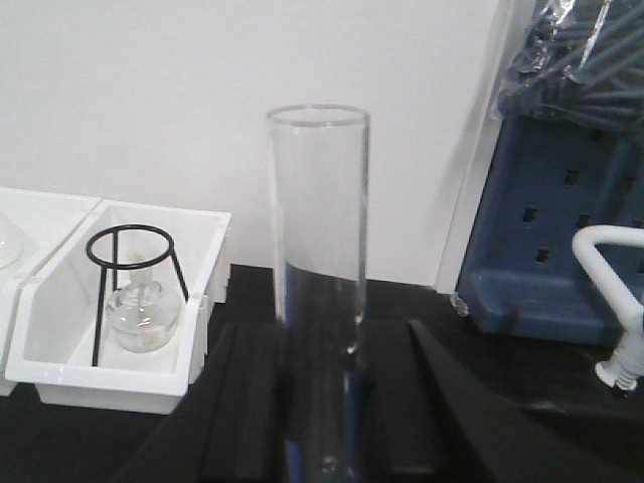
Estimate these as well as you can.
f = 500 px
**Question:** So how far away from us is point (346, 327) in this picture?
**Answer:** 98 mm

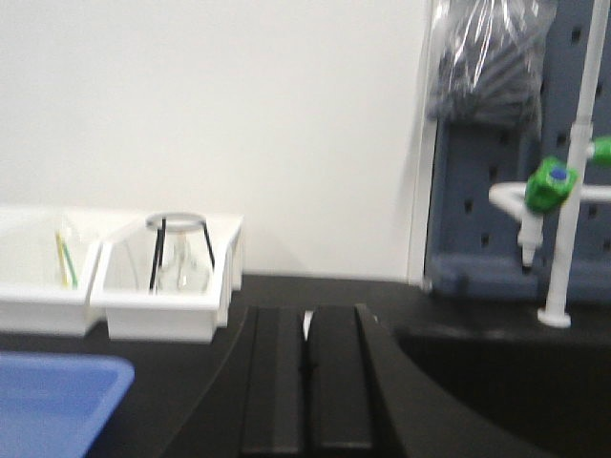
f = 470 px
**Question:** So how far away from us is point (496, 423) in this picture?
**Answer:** 662 mm

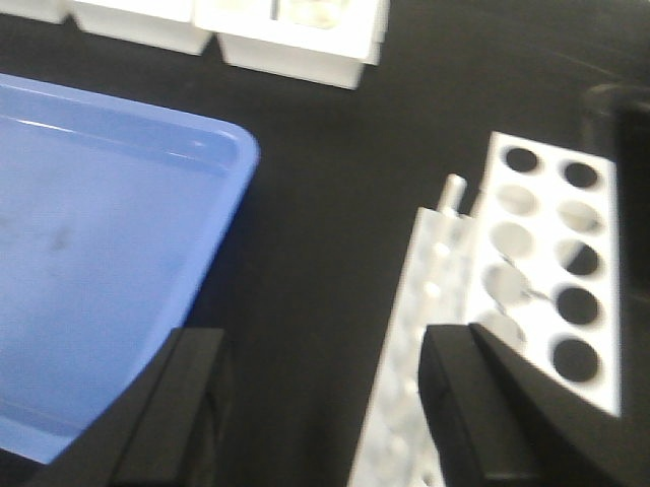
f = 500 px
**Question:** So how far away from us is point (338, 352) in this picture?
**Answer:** 332 mm

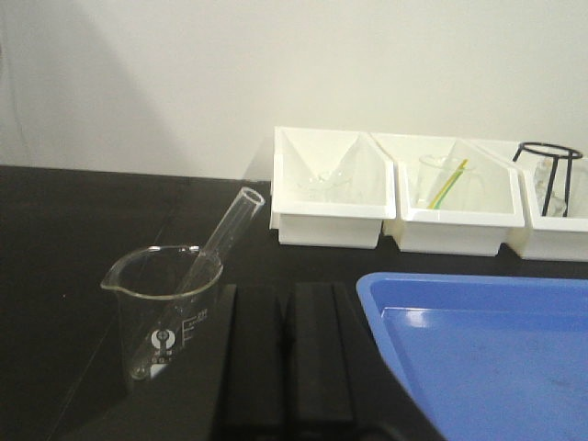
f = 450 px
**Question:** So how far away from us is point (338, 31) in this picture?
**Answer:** 754 mm

